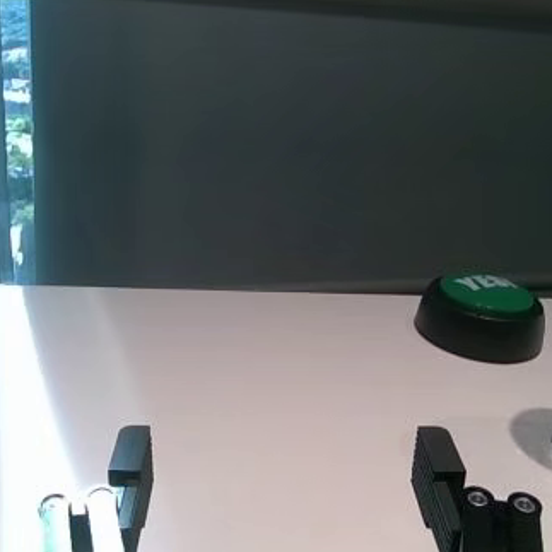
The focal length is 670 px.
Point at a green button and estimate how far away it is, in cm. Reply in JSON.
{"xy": [491, 294], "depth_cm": 45.2}
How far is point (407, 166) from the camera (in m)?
1.04
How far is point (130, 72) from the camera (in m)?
0.90
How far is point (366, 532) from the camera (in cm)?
28.8
